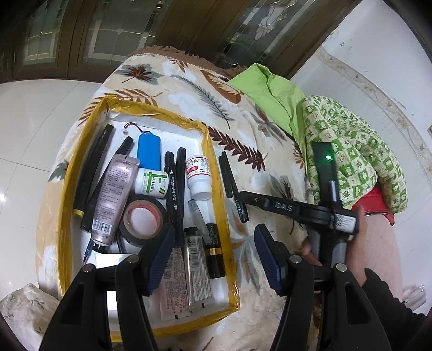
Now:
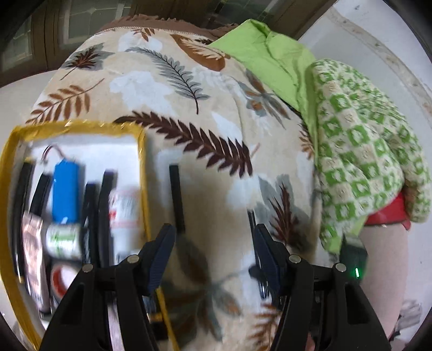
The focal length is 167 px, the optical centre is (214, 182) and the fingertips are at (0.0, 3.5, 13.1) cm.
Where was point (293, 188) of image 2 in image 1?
[291, 185]
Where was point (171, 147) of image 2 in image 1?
[216, 145]
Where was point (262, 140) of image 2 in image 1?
[269, 151]
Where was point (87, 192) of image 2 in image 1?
[167, 156]
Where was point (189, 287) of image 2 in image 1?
[235, 236]
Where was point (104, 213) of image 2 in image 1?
[182, 169]
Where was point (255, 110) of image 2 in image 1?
[263, 132]
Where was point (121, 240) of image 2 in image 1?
[204, 185]
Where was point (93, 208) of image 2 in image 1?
[174, 165]
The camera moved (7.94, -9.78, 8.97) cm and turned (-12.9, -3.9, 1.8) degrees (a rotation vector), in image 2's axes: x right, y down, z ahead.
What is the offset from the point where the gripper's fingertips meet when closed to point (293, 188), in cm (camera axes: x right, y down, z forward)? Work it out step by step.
Match in image 1: (291, 185)
Lens distortion: small
Without the rotation = (291, 185) rotated by (12.9, 3.9, -1.8) degrees = (307, 144)
Disparity in y = 144 - 188 = -44 px
Pixels from centre = 144 - 182 = -38 px
Depth = (focal length · move down - pixels from centre · move ahead) / disparity = (167 · (-9.78) - (-38) · 8.97) / (-44) = (-1633.26 - (-340.86)) / (-44) = -1292.4 / (-44) = 29.4 cm
Right of the camera ≈ 15.1 cm
Down from the camera ≈ 1.1 cm
Offset = (right, down, depth) - fingertips = (15.1, 1.1, 29.4) - (0.0, 3.5, 13.1) = (15.1, -2.4, 16.3) cm
Between the fingers? no
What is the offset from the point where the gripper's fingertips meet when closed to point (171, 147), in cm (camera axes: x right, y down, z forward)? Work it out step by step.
Match in image 1: (216, 145)
Lens distortion: small
Without the rotation = (216, 145) rotated by (12.9, 3.9, -1.8) degrees = (226, 102)
Disparity in x = 226 - 171 = 55 px
Pixels from centre = 226 - 214 = 12 px
Depth = (focal length · move right - pixels from centre · move ahead) / disparity = (167 · 7.94 - 12 · 8.97) / 55 = (1325.98 - 107.64) / 55 = 1218.34 / 55 = 22.2 cm
Right of the camera ≈ -6.0 cm
Down from the camera ≈ -4.9 cm
Offset = (right, down, depth) - fingertips = (-6.0, -4.9, 22.2) - (0.0, 3.5, 13.1) = (-6.0, -8.4, 9.1) cm
Between the fingers? no
